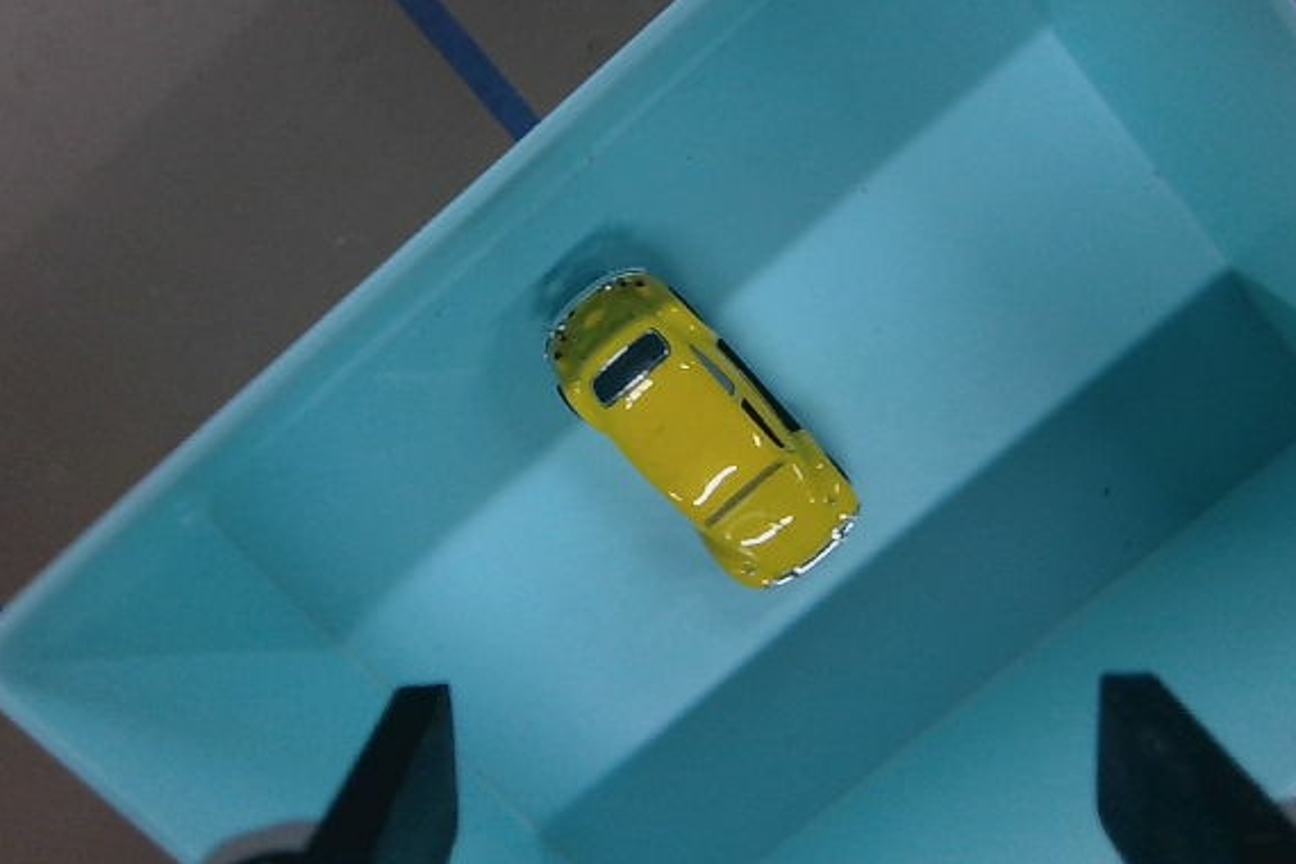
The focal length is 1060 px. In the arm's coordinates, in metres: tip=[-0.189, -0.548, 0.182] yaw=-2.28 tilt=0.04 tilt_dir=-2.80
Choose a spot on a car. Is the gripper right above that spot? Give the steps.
Car: pixel (649, 376)
Going straight down, the gripper lands at: (714, 454)
Gap right in the image ≈ -0.018 m
Gap up in the image ≈ 0.024 m
Image right, in the arm's axes = (cos(yaw), sin(yaw)) = (cos(-2.28), sin(-2.28)) = (-0.651, -0.759)
Image up, in the arm's axes = (-sin(yaw), cos(yaw)) = (0.759, -0.651)
Move = gap right · image right + gap up · image up = -0.018 · (-0.651, -0.759) + 0.024 · (0.759, -0.651) = (0.030, -0.002) m
Target = tip + move = (-0.189, -0.548) + (0.030, -0.002) = (-0.159, -0.550) m
Distance to move = √(0.030² + (-0.002)²) = 0.030 m
Lined up (within 0.02 m)? 0.030 ≥ 0.02, so no
